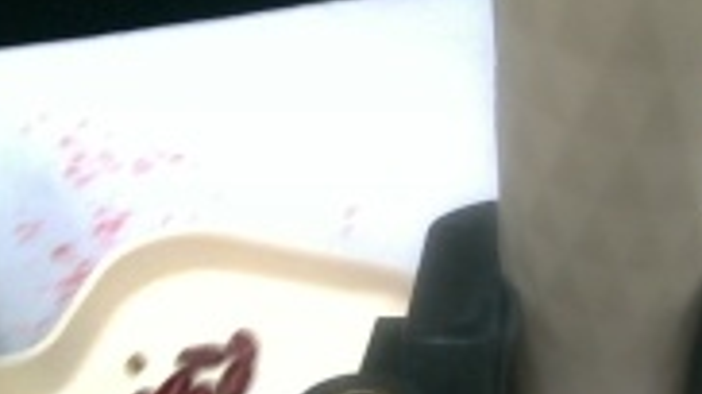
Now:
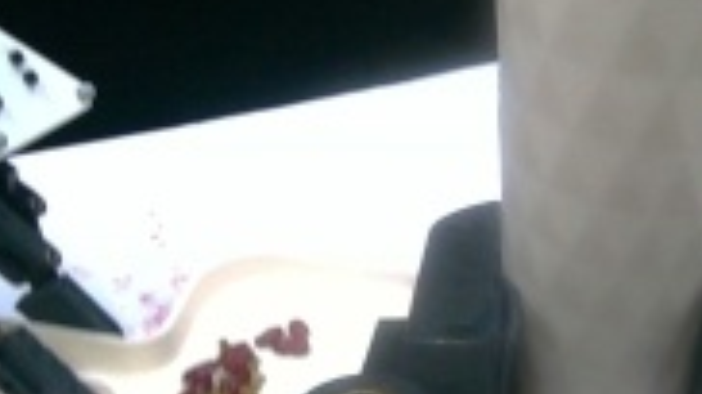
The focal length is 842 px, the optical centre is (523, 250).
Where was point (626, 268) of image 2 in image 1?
moved
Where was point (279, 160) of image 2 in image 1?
[222, 80]
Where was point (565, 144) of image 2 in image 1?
moved
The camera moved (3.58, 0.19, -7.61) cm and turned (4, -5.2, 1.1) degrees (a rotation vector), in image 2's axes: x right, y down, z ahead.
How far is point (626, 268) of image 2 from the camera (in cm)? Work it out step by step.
Match in image 1: it moved, so can't triangulate
Estimated depth ≈ 8.2 cm
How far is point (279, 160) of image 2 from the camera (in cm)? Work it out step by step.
Match in image 1: (222, 80)
Lens distortion: small
With the camera's turn undone = (222, 80) rotated by (-4, 5.2, -1.1) degrees = (306, 149)
Parallax in x = 306 − 279 = 27 px
Pixels from centre = 306 − 523 = -217 px
Depth = (focal length × move right − pixels from centre × move ahead) / parallax = (842 × 3.58 − (-217) × (-7.61)) / 27 = (3014.36 − 1651.37) / 27 = 1362.99 / 27 = 50.5 cm
